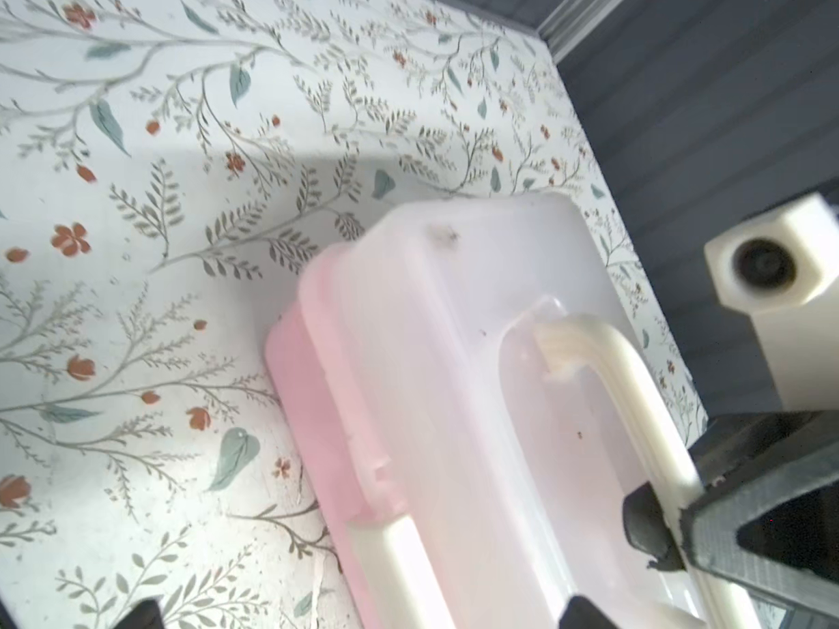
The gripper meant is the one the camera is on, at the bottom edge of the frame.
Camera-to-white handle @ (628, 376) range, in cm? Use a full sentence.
The white handle @ (628, 376) lies at roughly 14.9 cm from the camera.
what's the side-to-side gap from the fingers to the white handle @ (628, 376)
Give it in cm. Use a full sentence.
Seen from the wrist camera, the white handle @ (628, 376) is offset from the fingertips by 8.8 cm to the right.
